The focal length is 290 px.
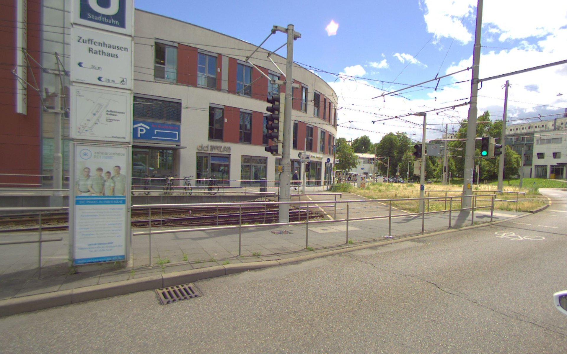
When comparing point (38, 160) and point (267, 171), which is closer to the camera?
point (38, 160)

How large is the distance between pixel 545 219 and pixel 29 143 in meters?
26.1

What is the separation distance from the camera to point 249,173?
26.6 meters

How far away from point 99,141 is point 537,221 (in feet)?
41.9

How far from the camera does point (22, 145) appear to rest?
57.0ft

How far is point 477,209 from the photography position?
1275cm

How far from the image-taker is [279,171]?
358 inches

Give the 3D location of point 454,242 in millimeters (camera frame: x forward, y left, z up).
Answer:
(6824, -3952, -1427)

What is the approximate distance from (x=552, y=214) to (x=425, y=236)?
8.65m

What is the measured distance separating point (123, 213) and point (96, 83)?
1.82 metres

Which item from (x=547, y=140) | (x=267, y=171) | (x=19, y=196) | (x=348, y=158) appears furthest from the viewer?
(x=547, y=140)

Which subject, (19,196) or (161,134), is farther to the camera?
(161,134)

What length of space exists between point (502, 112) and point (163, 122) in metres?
30.8

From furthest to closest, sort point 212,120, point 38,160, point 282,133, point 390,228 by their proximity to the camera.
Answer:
point 212,120
point 38,160
point 282,133
point 390,228

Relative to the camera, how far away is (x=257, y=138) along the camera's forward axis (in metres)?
26.8

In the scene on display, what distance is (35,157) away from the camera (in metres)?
17.7

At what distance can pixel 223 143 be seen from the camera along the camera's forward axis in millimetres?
24575

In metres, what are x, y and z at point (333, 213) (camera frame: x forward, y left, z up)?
(11.33, -1.87, -1.29)

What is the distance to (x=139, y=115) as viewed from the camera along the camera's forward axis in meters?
21.1

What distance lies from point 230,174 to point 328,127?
18391 mm

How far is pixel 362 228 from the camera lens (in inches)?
329

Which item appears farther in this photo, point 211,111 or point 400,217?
point 211,111

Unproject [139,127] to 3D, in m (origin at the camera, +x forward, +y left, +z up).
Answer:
(21.04, 10.59, 3.56)
